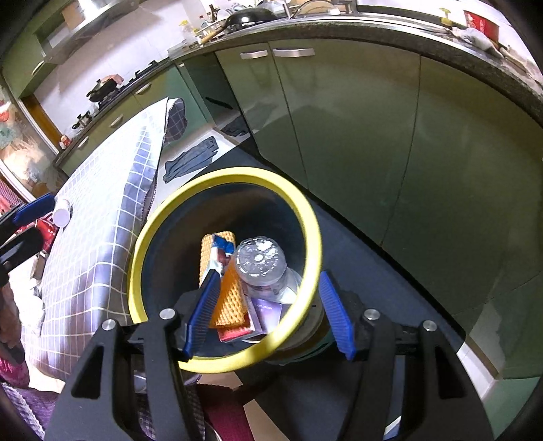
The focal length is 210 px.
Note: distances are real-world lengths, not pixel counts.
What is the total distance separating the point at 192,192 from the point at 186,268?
111 mm

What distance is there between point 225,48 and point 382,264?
1.057 meters

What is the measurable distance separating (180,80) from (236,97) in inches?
35.02

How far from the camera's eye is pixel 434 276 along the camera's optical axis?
1.599ft

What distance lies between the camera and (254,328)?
0.248 metres

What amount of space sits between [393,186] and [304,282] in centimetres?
43.2

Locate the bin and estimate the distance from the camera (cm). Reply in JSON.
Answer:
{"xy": [223, 176], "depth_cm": 26.0}

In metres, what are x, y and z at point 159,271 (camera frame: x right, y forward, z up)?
(-0.150, 0.254, -0.068)

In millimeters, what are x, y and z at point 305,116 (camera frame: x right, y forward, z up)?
(110, 561, 318)

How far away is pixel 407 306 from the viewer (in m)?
0.626

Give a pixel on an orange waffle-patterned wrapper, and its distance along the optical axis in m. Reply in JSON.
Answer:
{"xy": [229, 299], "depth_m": 0.252}

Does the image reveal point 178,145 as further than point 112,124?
Yes

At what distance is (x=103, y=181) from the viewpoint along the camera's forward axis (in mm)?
308

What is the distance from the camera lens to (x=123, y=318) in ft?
0.571

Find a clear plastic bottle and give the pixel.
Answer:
[259,263]

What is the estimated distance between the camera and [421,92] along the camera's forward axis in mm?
219

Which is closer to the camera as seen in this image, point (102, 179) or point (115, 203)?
point (115, 203)

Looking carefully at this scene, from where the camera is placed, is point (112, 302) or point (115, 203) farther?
point (115, 203)

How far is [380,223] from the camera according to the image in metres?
0.611

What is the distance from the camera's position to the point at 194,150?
5.399ft
